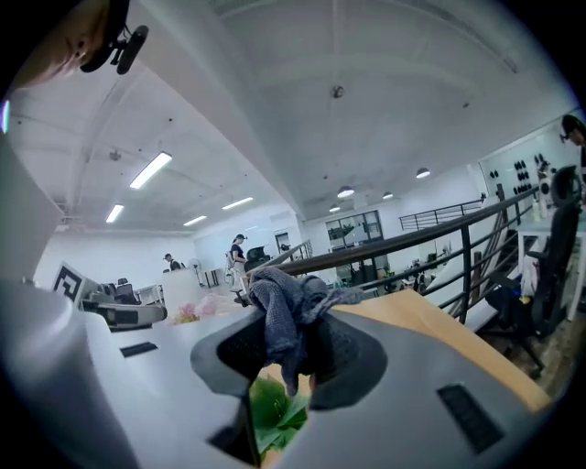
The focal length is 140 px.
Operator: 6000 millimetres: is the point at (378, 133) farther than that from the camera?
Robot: no
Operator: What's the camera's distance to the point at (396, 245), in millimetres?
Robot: 666
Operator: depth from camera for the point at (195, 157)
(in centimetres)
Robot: 256.5
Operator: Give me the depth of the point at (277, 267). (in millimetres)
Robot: 787
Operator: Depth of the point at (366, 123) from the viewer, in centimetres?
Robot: 238.1
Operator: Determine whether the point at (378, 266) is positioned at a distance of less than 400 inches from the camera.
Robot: yes
